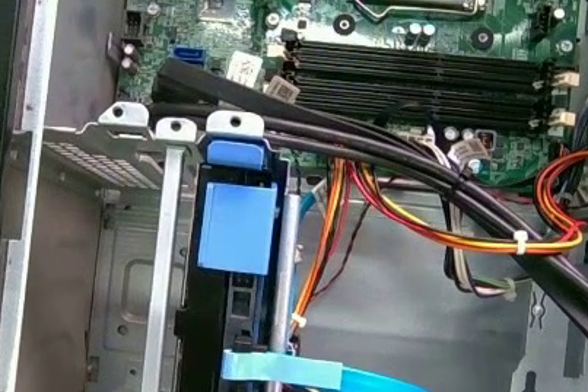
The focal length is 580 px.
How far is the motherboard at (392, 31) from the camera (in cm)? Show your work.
Physical span: about 24.5 cm
Edge pixels: (128, 8), (575, 48)
Apparent span = sqrt((575 - 128)^2 + (48 - 8)^2) = 449 px
Depth = focal length * physical span / apparent span = 580 * 24.5 / 449 = 31.6 cm
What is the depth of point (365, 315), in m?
0.329
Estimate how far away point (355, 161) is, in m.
0.253
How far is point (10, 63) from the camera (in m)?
0.161
